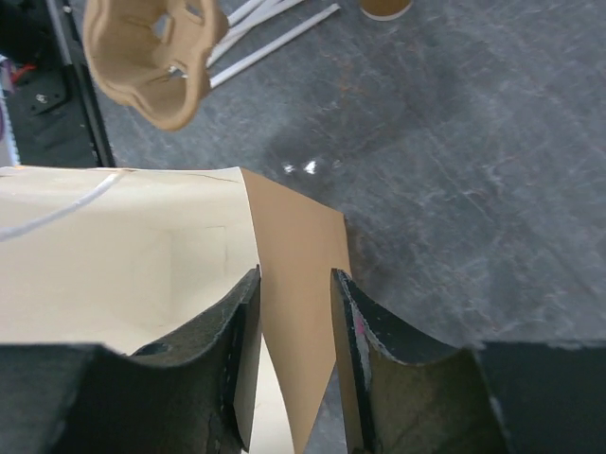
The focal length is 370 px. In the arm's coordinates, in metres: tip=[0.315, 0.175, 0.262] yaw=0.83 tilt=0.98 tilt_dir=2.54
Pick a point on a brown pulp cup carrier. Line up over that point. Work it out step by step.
Brown pulp cup carrier: at (131, 61)
Where the gripper would land: (350, 270)
Offset right in the image ≈ -0.139 m
Offset up in the image ≈ 0.155 m
Image right, in the arm's axes = (cos(yaw), sin(yaw)) = (cos(0.83), sin(0.83)) = (0.675, 0.738)
Image up, in the arm's axes = (-sin(yaw), cos(yaw)) = (-0.738, 0.675)
Move = offset right × image right + offset up × image up = -0.139 × (0.675, 0.738) + 0.155 × (-0.738, 0.675) = (-0.208, 0.002) m
New position = tip + move = (0.315, 0.175) + (-0.208, 0.002) = (0.107, 0.177) m
Length of the move = √((-0.208)² + 0.002²) = 0.208 m
Lined up to begin with (within 0.02 m)? 0.208 ≥ 0.02, so no
